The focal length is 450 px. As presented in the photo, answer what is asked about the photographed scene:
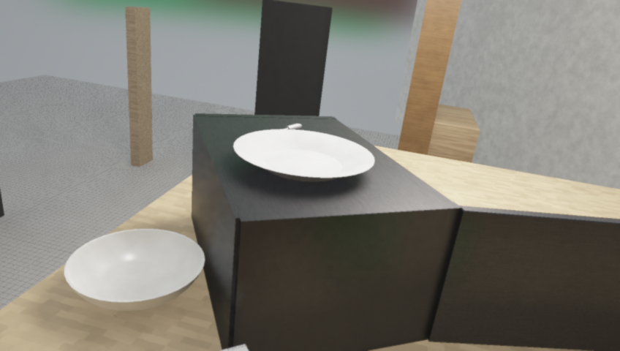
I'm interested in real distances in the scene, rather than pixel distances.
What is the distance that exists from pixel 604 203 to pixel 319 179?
0.90 metres

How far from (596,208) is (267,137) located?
85.1 cm

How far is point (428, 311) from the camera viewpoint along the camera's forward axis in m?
0.53

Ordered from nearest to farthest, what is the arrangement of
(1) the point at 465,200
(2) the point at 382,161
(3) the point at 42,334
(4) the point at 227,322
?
1. (4) the point at 227,322
2. (3) the point at 42,334
3. (2) the point at 382,161
4. (1) the point at 465,200

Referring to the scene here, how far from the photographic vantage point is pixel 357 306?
488 mm

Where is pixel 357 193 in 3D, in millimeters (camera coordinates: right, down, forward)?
(52, 20, 489)

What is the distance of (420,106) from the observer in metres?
1.94

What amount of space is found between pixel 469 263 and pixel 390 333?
4.84 inches

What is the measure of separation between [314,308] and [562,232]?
0.944ft

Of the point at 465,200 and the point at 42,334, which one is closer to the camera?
the point at 42,334

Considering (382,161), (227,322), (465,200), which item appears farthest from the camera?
(465,200)

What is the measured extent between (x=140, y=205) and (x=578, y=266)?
2.60 metres

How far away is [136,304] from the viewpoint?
1.634 feet

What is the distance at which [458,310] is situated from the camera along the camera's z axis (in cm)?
52.8

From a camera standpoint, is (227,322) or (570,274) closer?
(227,322)

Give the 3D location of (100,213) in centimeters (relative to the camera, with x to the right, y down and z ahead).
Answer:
(-122.0, 21.9, 260.0)

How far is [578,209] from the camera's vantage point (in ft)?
3.32

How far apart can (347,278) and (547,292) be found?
24.9cm

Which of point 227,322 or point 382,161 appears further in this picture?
point 382,161

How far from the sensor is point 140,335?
504 mm

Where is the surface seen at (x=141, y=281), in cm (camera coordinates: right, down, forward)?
(-22.2, 13.9, 58.8)

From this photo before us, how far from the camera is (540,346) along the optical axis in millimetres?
556

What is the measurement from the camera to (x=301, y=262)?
0.44 meters
